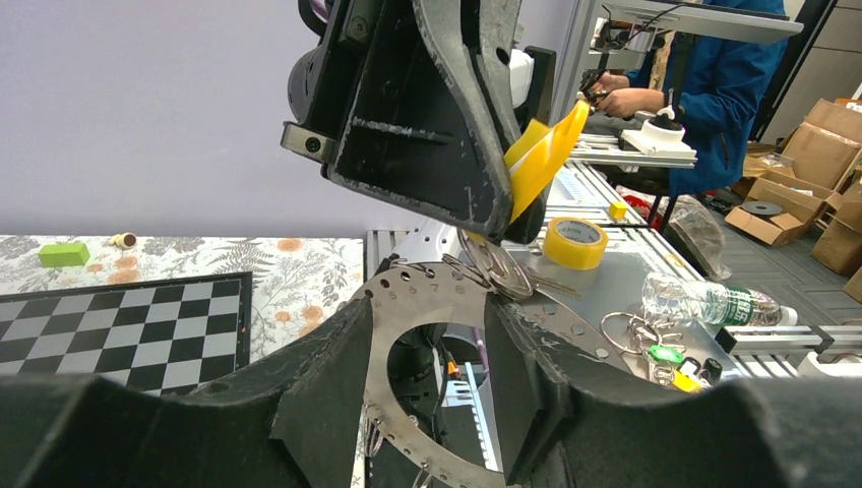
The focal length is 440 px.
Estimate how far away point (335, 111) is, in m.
0.173
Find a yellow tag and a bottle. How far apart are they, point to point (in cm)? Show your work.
Yellow tag: at (537, 155), depth ≈ 11.5 cm
Bottle: at (717, 304), depth ≈ 64.7 cm
Difference across the image ≈ 41.2 cm
Depth difference = 64.7 - 11.5 = 53.2 cm
Distance = sqrt(difference across the image^2 + depth difference^2) = sqrt(41.2^2 + 53.2^2) = 67.3 cm
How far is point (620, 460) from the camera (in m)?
0.047
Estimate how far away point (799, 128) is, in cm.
317.8
